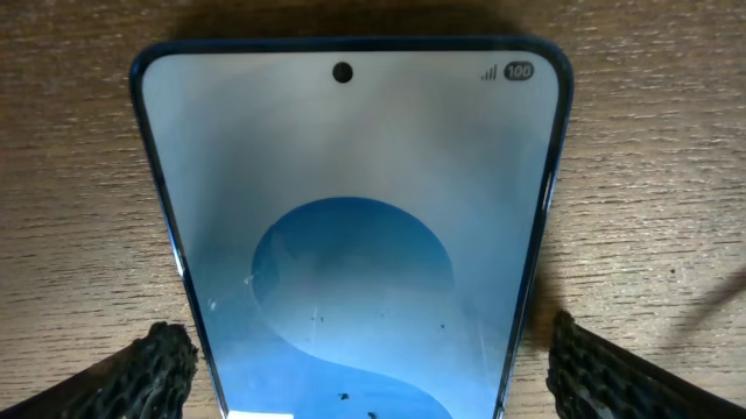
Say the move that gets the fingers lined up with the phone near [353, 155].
Left 0.3 cm; up 5.1 cm
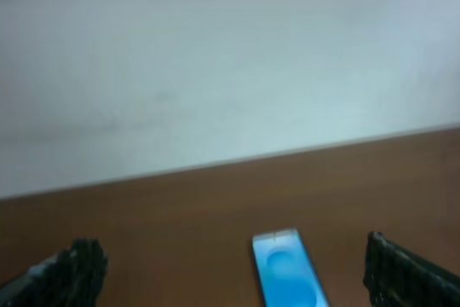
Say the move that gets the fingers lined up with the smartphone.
Right 7.2 cm; down 24.3 cm
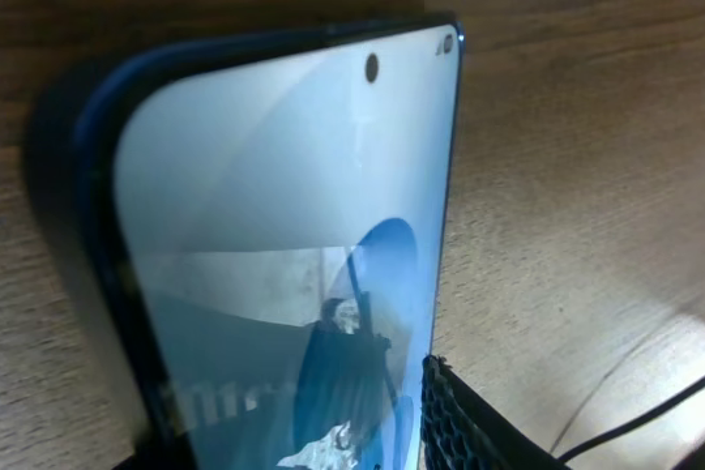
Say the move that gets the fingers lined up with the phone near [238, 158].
Left 1.4 cm; up 5.5 cm
